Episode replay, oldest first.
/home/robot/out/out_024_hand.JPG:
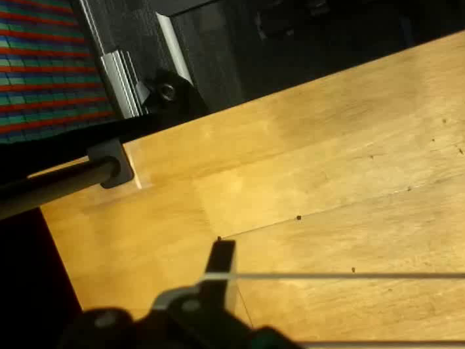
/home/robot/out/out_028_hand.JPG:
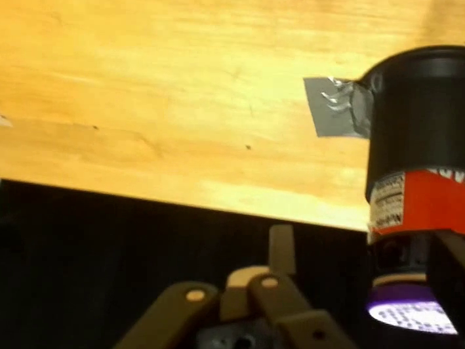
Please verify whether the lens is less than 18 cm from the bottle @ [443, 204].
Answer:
No.
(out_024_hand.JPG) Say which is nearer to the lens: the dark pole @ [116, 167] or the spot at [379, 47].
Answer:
Looks like the dark pole @ [116, 167].
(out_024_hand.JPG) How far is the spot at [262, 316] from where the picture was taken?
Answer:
The depth is 59.8 cm.
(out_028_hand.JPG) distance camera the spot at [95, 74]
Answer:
35.7 cm from the camera.
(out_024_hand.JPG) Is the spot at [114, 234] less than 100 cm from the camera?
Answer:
Yes.
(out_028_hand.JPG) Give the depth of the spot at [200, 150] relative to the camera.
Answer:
Its depth is about 42.6 cm.
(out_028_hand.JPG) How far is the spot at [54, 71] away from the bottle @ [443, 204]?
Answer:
~28.3 cm
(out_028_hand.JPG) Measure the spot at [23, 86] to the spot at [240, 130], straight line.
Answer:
The distance is about 17.4 cm.
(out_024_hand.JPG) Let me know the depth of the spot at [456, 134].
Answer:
48.4 cm.
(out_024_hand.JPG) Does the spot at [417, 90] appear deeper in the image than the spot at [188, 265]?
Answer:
No.
